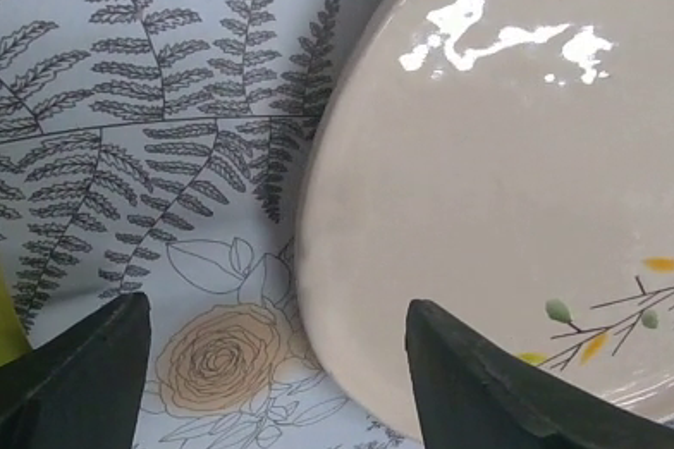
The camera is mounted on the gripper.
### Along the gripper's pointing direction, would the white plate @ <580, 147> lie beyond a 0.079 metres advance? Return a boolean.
False

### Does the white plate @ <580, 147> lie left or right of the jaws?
Right.

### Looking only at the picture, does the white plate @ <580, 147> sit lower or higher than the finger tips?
Higher.

